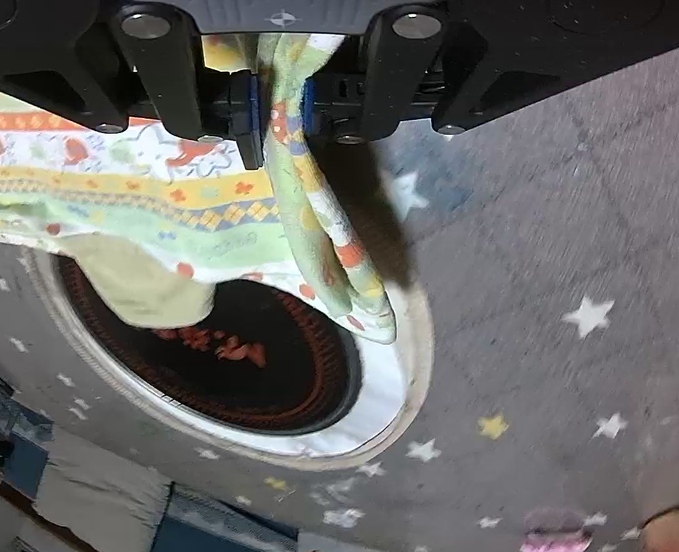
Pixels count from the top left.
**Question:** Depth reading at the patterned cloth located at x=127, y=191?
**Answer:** 194 mm

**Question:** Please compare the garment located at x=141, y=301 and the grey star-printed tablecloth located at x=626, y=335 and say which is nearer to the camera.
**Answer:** the grey star-printed tablecloth

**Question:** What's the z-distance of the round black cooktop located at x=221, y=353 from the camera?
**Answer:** 303 mm

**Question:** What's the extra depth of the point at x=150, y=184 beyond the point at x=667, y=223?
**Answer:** 38 mm

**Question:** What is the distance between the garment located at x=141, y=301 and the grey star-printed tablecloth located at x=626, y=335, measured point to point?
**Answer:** 269 mm

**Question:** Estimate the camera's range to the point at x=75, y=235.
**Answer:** 236 mm

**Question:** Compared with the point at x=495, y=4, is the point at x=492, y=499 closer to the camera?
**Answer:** no

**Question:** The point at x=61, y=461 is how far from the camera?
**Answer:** 1594 mm

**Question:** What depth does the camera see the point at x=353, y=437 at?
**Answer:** 323 mm

